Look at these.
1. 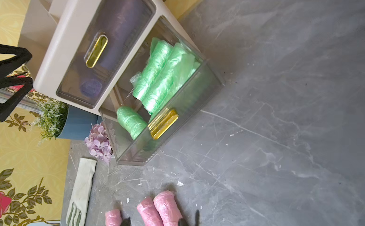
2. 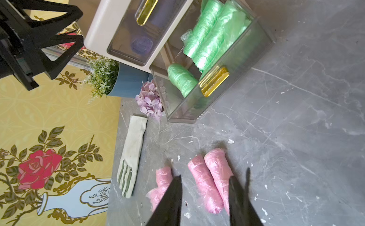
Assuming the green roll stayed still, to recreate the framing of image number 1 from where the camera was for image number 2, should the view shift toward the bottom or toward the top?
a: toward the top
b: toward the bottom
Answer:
a: toward the top
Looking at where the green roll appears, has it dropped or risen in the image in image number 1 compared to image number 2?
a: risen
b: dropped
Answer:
b: dropped
